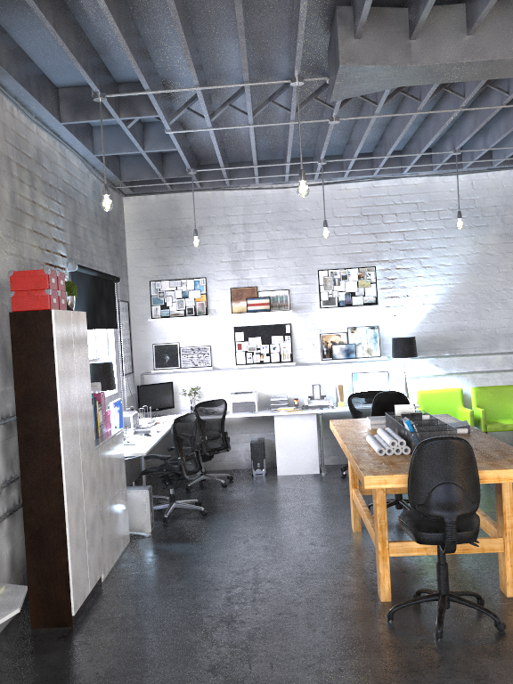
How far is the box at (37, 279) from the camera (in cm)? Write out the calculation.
Endpoints: (10, 281), (57, 279)
Physical span ≈ 31.0 cm
Span in the image = √((57 − 10)² + (281 − 279)²) = 47 px
Focal length ≈ 790 px
Depth = focal length × physical span / span in the image = 790 × 31.0 / 47 = 521.1 cm
